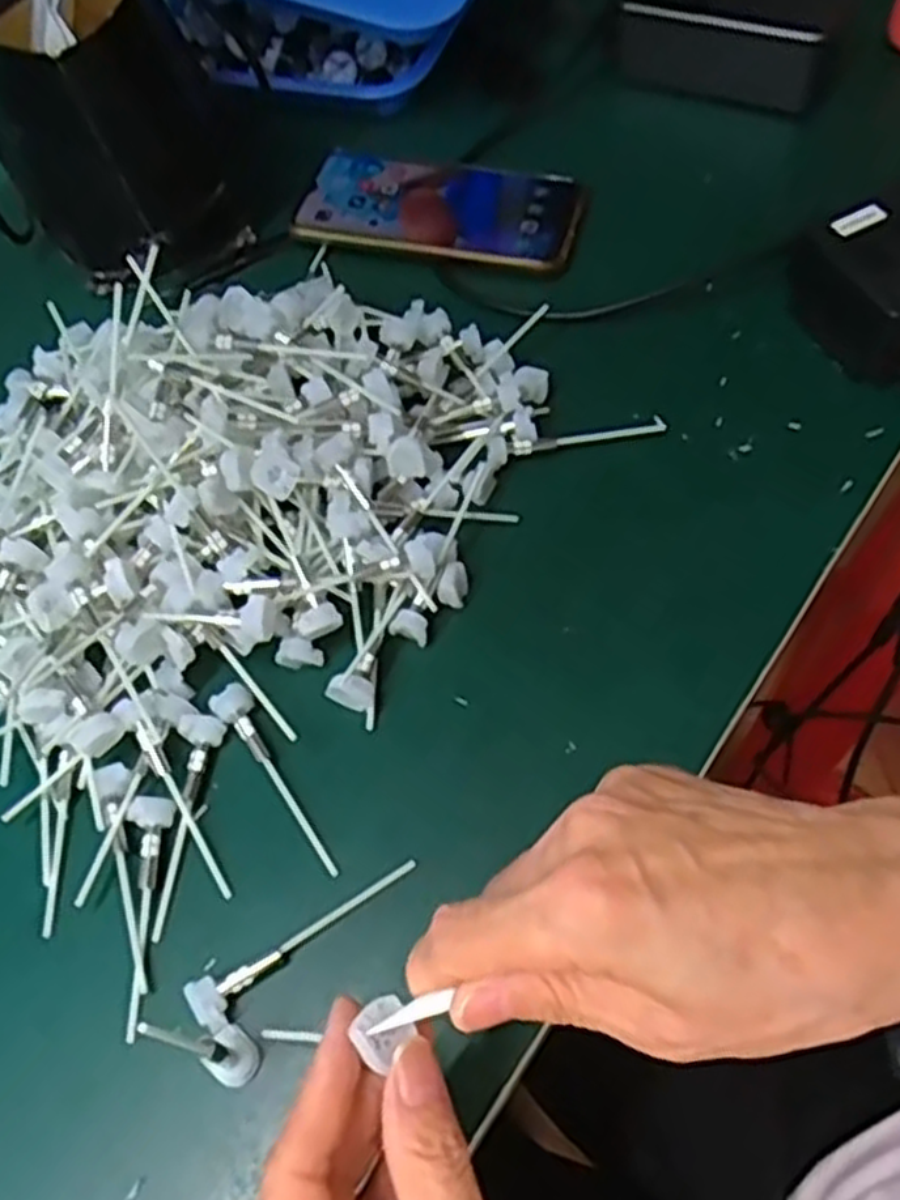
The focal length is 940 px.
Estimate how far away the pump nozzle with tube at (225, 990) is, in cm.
34.8
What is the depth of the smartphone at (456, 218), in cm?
54.3
